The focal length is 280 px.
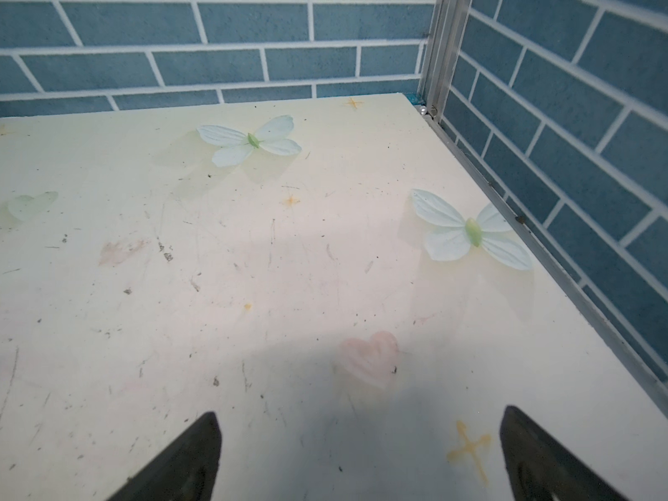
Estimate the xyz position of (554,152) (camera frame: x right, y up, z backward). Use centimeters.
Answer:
(21.7, 9.0, -26.4)

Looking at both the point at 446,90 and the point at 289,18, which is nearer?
the point at 289,18

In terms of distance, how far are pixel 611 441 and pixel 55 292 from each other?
13.69 inches

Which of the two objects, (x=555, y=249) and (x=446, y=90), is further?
(x=446, y=90)

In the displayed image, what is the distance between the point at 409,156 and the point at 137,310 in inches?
10.81

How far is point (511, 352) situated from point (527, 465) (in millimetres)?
116

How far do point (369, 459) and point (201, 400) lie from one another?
9.4 centimetres

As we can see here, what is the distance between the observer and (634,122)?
0.649 feet

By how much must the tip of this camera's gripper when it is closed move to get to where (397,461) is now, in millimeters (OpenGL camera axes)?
(26, -45, -44)

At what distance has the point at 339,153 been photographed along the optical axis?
31.0 centimetres

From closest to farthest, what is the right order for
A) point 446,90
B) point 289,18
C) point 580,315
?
point 580,315, point 289,18, point 446,90

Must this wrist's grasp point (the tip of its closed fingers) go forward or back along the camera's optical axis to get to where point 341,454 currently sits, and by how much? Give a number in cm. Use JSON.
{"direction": "forward", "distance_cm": 4.7}

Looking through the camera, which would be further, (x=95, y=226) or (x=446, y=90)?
(x=446, y=90)

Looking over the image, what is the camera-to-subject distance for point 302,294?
0.198 meters

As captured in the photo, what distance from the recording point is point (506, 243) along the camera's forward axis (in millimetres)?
228

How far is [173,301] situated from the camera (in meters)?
0.196

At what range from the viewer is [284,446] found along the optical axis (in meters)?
0.142

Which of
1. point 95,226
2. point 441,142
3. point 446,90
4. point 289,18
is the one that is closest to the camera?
point 95,226

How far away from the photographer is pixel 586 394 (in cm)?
15.3

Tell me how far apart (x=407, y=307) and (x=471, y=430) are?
7.5 centimetres

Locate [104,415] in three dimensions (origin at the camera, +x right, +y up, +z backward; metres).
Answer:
(-0.119, -0.080, -0.153)

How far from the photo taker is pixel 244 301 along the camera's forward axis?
195 mm

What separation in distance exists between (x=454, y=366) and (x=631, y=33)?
25.9cm

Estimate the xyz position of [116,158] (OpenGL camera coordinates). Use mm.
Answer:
(-211, 83, -299)

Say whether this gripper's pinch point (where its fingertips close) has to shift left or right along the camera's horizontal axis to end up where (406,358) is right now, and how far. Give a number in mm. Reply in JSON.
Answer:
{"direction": "right", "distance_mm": 39}

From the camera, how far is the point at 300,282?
20.5cm

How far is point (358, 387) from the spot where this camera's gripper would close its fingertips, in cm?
7.0
